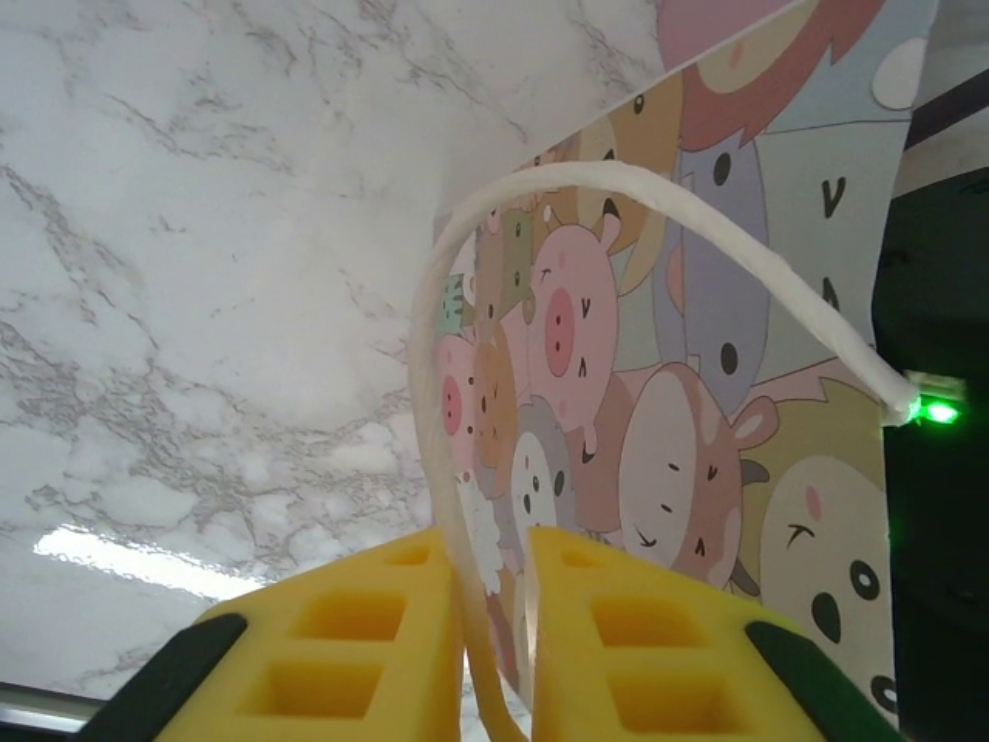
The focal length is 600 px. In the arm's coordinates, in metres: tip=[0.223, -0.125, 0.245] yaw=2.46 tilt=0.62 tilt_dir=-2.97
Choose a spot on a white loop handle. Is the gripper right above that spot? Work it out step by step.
White loop handle: at (884, 382)
Where the gripper would land: (307, 400)
Offset right in the image: about 0.047 m
Offset up in the image: about 0.029 m
Image right, in the arm's axes = (cos(yaw), sin(yaw)) = (cos(2.46), sin(2.46)) = (-0.777, 0.630)
Image up, in the arm's axes = (-sin(yaw), cos(yaw)) = (-0.630, -0.777)
Move = offset right * image right + offset up * image up = 0.047 * (-0.777, 0.630) + 0.029 * (-0.630, -0.777) = (-0.055, 0.007) m
Goal = tip + move = (0.223, -0.125) + (-0.055, 0.007) = (0.168, -0.118) m
Length of the move = sqrt((-0.055)^2 + 0.007^2) = 0.055 m
Lined up (within 0.02 m)? 0.055 >= 0.02, so no
